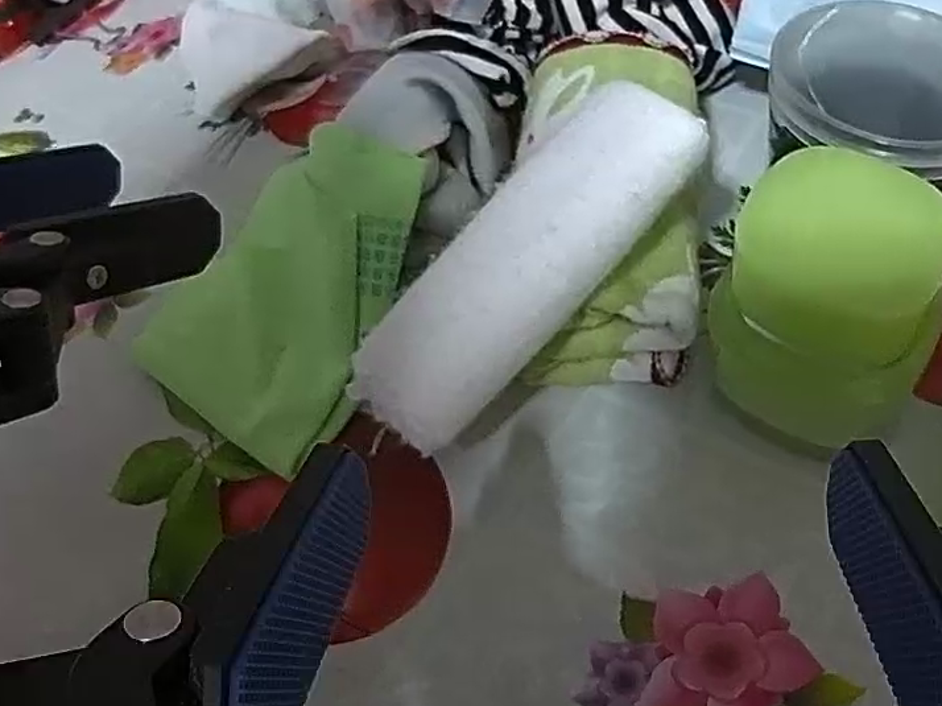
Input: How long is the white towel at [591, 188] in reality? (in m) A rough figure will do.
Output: roughly 0.10 m
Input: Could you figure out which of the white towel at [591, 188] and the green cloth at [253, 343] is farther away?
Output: the green cloth
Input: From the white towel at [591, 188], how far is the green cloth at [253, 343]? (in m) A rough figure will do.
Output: roughly 0.12 m
